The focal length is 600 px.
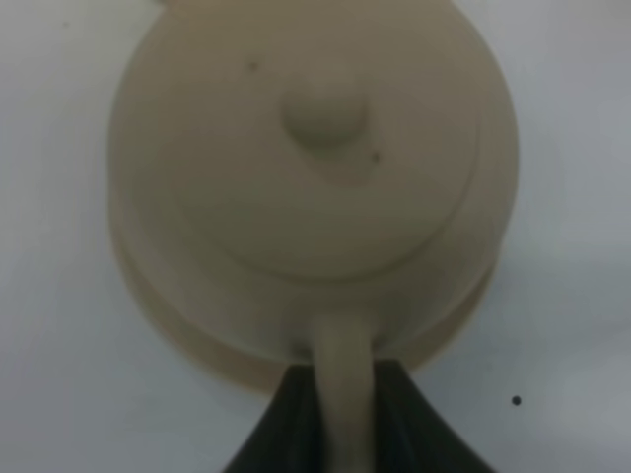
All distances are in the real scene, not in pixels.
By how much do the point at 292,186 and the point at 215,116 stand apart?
2.4cm

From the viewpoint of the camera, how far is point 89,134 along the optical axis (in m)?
0.179

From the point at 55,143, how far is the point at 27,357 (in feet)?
0.204

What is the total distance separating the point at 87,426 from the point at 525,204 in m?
0.154

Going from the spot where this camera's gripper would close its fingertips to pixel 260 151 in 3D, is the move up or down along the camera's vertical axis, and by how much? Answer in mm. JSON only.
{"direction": "up", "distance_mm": 49}

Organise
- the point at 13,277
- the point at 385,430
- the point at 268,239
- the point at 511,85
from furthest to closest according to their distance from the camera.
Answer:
the point at 511,85 → the point at 13,277 → the point at 268,239 → the point at 385,430

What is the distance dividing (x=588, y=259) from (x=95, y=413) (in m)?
0.166

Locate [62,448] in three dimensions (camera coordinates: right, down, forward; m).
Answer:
(-0.073, 0.060, 0.173)

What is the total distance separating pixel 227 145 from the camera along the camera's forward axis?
137 mm

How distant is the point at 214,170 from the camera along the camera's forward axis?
0.449 ft

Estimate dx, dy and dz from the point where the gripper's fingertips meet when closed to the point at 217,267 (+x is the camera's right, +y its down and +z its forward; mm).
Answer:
(-26, -23, 20)

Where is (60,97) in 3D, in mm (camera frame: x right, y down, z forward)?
(-75, -41, 178)

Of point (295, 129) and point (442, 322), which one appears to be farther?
point (442, 322)

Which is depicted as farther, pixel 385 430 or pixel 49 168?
pixel 49 168

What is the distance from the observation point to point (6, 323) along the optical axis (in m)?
0.172

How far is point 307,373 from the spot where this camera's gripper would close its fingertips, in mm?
12

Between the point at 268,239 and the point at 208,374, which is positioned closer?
the point at 268,239

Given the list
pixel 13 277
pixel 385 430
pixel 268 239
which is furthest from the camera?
pixel 13 277

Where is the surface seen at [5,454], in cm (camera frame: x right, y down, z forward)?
(-8.8, 6.1, 17.0)

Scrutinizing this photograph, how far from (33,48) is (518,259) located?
0.540ft

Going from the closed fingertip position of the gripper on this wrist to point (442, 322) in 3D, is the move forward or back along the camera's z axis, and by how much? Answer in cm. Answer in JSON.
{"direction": "forward", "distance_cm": 7.1}

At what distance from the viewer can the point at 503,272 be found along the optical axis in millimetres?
201

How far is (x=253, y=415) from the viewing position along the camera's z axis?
0.602 ft

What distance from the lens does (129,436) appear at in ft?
0.580

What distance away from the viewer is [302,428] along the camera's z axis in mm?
91

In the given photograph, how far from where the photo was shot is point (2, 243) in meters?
0.173
